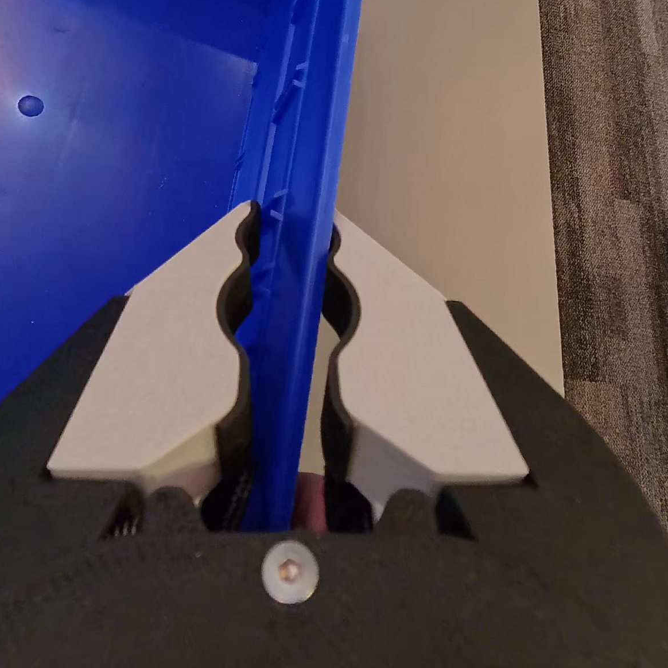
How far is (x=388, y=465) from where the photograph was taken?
7.3 centimetres

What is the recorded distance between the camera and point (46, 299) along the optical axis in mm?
169

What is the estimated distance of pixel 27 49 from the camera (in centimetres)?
16.8

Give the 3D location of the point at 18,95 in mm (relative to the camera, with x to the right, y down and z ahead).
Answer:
(-132, -100, 167)

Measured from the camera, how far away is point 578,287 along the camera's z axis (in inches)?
48.02

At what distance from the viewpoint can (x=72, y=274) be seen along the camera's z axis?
6.82 inches

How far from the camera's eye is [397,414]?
0.076m

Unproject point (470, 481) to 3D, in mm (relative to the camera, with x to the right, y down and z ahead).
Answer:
(18, 19, 69)

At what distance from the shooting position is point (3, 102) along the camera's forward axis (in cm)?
16.5

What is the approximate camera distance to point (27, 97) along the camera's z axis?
168 millimetres

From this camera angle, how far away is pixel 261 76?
0.194m

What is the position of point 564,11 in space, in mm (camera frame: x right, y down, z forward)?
(690, -973, 1312)
